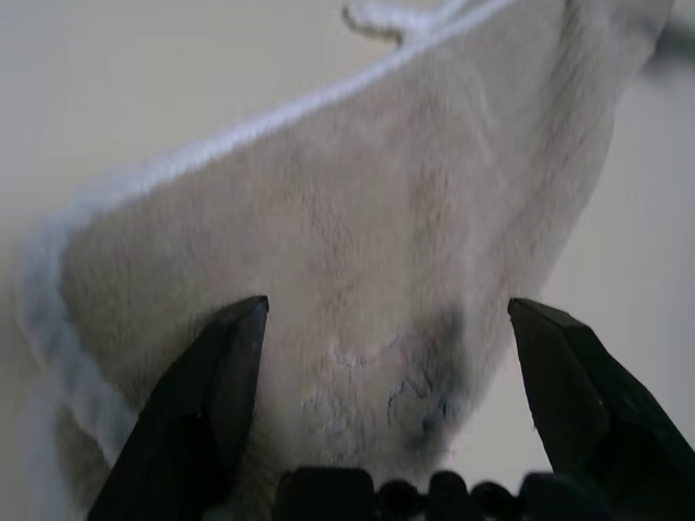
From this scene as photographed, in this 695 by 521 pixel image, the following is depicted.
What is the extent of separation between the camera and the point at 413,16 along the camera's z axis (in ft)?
0.74

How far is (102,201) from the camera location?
5.17 inches

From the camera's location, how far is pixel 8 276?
116 millimetres

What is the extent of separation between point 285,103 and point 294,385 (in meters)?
0.11

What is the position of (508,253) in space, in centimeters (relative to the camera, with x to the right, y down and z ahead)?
(7.3, -0.6, 19.4)

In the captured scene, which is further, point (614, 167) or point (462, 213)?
point (614, 167)

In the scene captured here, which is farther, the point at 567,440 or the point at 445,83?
the point at 445,83

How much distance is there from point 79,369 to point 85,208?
48mm

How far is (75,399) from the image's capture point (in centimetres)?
11.2

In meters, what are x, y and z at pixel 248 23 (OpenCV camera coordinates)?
(-0.042, -0.104, 0.180)

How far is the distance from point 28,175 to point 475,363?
0.17 meters

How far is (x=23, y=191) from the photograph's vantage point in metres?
0.12

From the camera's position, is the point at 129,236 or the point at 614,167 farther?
the point at 614,167

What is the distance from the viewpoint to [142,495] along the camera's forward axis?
6.3 cm

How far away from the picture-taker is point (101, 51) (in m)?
0.15

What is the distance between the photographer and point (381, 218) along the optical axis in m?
0.17

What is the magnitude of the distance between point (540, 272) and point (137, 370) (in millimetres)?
173

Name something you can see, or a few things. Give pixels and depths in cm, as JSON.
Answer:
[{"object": "cloth", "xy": [369, 271], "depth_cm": 15.6}]
